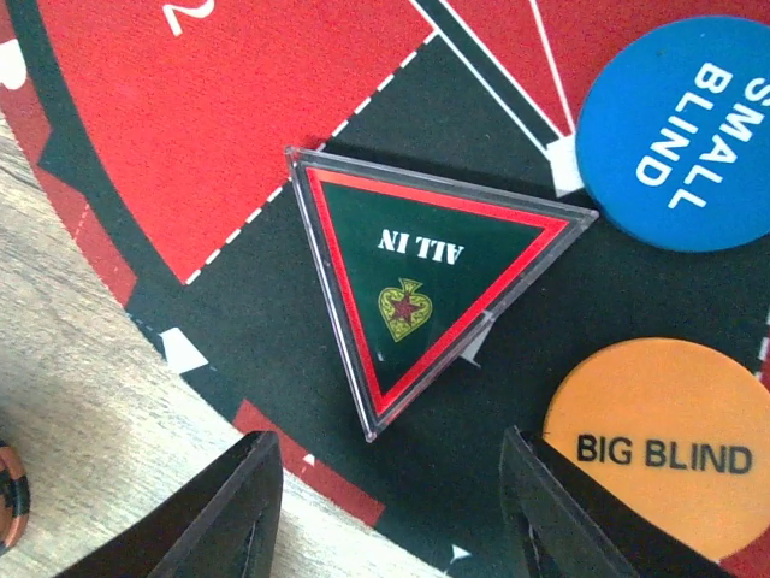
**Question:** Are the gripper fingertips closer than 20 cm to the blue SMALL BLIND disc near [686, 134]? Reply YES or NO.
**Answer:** YES

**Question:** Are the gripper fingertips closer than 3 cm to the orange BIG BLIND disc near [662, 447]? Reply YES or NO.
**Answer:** NO

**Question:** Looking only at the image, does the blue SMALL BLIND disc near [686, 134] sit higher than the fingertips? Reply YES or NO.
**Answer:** YES

